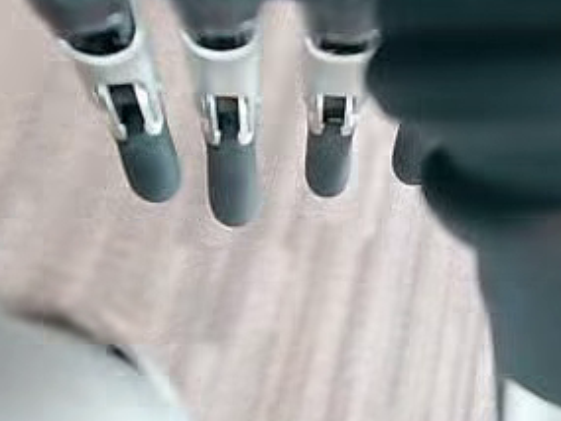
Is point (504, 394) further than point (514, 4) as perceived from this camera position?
Yes

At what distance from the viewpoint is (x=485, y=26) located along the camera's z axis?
68mm

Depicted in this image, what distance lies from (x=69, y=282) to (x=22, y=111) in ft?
0.58

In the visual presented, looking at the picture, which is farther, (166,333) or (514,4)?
(166,333)

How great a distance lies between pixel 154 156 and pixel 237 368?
1.646 ft

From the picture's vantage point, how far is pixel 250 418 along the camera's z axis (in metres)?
0.64

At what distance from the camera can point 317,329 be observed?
0.72 m

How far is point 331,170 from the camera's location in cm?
18.2

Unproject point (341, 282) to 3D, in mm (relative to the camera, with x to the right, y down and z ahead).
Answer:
(76, 91, 760)

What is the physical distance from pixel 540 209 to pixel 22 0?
0.70m

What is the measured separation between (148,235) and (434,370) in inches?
16.53

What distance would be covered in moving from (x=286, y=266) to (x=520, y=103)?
0.67 m

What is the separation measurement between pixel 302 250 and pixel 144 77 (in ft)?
1.92

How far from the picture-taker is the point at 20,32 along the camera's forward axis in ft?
2.18

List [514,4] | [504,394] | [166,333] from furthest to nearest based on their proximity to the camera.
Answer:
1. [166,333]
2. [504,394]
3. [514,4]

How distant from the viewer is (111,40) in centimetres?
14.9

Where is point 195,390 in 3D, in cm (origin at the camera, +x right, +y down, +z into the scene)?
(-9.4, 19.3, 62.5)

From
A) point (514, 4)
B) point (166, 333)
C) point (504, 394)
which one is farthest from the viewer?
point (166, 333)

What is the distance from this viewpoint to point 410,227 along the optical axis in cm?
84.2

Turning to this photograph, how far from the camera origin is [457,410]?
0.78m

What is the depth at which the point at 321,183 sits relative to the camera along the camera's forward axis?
18.7 cm

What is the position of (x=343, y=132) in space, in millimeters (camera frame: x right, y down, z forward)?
(17, -21, 173)
